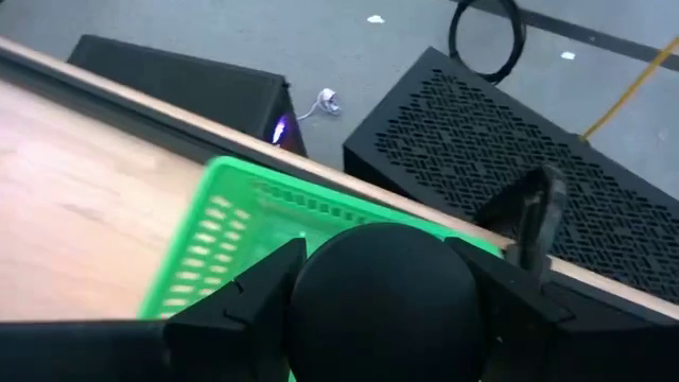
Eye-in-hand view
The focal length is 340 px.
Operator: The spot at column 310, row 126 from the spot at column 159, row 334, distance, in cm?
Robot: 117.5 centimeters.
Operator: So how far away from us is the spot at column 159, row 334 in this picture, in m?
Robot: 0.036 meters.
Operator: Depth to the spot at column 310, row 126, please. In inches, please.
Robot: 46.6 inches.
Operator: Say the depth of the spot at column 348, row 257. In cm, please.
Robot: 8.1 centimeters.
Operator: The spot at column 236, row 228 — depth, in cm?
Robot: 21.0 centimeters.
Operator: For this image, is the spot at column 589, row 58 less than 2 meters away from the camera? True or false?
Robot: True.
